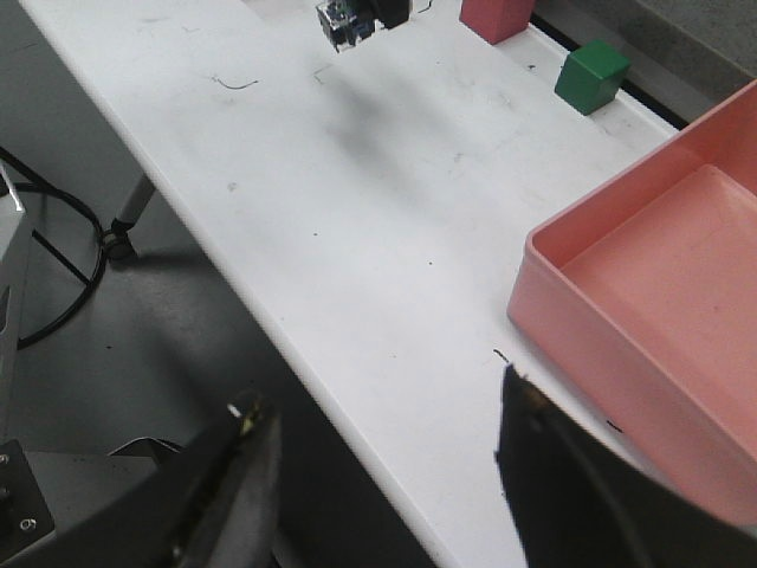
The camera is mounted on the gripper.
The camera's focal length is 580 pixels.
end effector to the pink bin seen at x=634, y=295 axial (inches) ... 14.3
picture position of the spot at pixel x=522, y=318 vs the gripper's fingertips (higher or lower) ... higher
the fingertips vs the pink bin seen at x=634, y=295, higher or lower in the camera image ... lower
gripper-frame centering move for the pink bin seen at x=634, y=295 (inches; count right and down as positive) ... (8.5, 4.9)
